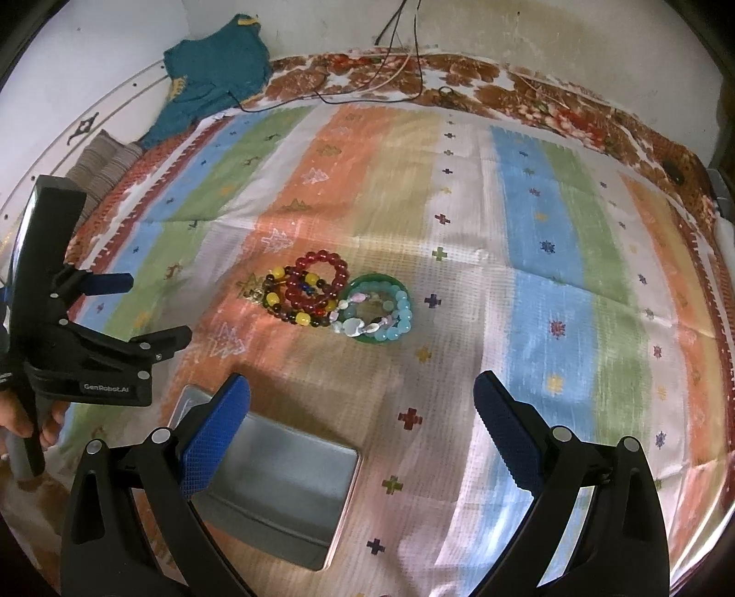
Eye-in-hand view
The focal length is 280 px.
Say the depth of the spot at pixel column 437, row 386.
23.1 cm.
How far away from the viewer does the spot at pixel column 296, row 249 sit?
32.1 cm.
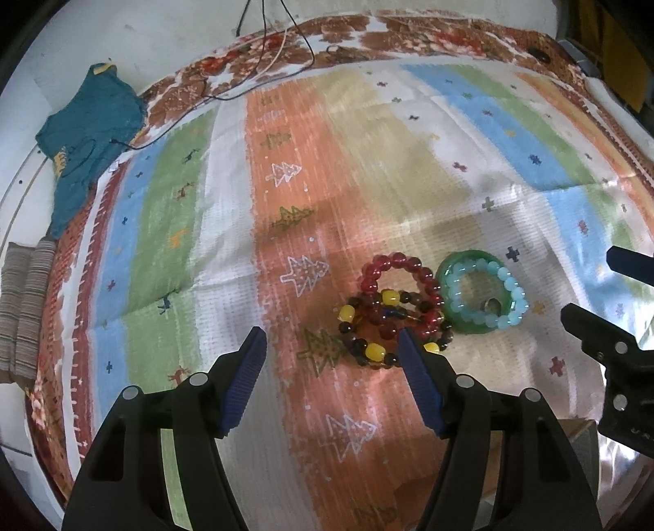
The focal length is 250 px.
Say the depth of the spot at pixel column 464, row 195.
22.2 cm.
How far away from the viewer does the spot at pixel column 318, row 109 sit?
32.0 cm.
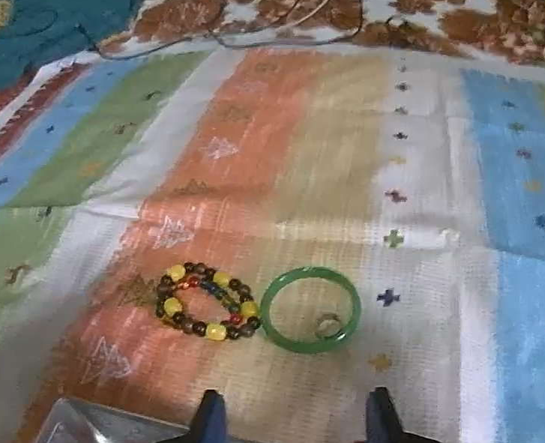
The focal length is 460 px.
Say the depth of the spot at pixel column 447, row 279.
33.1 cm.
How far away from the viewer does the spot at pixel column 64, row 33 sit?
82.5 cm.
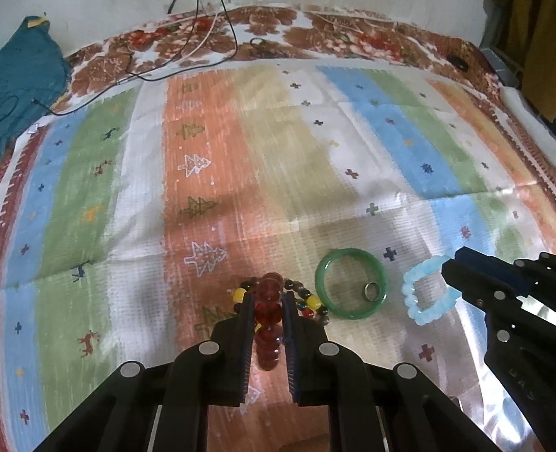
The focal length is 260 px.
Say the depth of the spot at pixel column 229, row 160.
31.5 cm.
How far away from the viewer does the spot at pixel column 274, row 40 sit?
54.1 cm.
